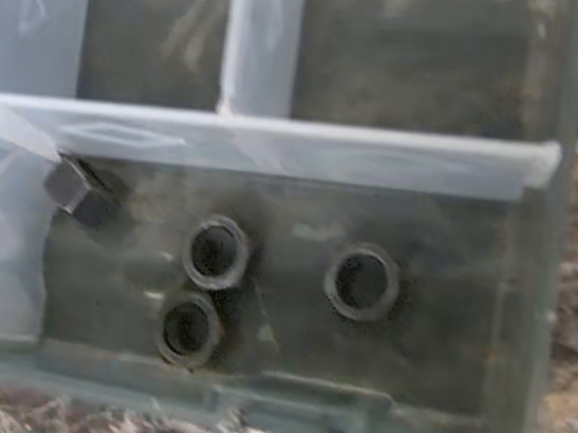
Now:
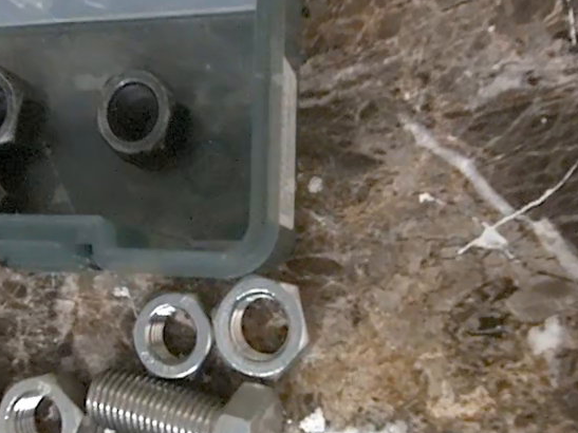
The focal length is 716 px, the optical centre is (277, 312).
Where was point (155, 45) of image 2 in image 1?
[377, 211]
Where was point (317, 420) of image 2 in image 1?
out of view
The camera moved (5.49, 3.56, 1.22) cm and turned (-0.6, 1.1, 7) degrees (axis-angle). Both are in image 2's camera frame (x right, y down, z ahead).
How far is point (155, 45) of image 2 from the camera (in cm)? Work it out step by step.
In image 1: (377, 211)
Lens distortion: small, but non-square pixels can throw off triangulation
Depth by eye: about 19.6 cm
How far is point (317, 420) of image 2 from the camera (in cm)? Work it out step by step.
In image 1: out of view, so can't triangulate
Depth by eye: about 18.8 cm
